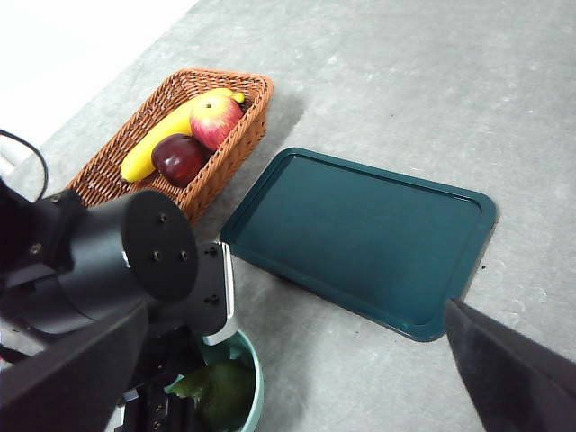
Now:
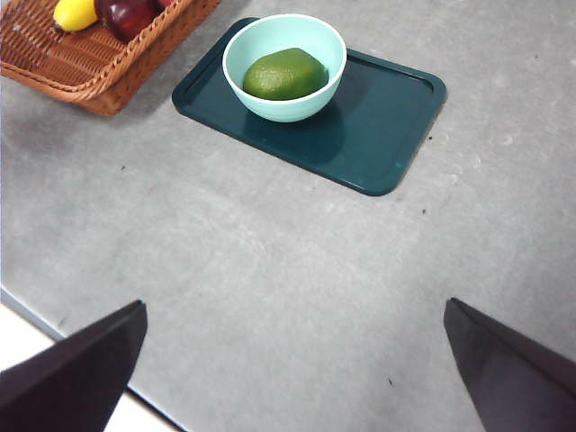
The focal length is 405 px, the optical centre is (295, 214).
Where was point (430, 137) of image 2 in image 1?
[483, 266]
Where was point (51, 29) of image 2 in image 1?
[118, 182]
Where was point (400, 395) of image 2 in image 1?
out of view
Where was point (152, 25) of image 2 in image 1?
[198, 176]
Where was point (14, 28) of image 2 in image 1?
[90, 186]
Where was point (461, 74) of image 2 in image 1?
[513, 187]
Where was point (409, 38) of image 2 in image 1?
[451, 150]
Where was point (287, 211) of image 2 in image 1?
[329, 361]
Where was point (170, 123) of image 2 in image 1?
hidden
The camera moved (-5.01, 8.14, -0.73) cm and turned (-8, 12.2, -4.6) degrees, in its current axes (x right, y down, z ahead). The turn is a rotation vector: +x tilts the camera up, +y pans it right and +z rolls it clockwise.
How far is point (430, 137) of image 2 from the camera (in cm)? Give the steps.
Match in image 1: (483, 266)
Lens distortion: small
Without the rotation = (483, 266) rotated by (8, -12.2, 4.6) degrees = (383, 218)
Disparity in y = 218 - 137 = 81 px
Pixels from centre = 218 - 214 = 4 px
Depth = (focal length * move down - pixels from centre * move ahead) / disparity = (405 * 8.14 - 4 * (-0.73)) / 81 = (3296.7 - (-2.92)) / 81 = 3299.62 / 81 = 40.7 cm
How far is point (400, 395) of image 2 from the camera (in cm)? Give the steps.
Match in image 1: out of view, so can't triangulate
Estimated depth: about 30.2 cm
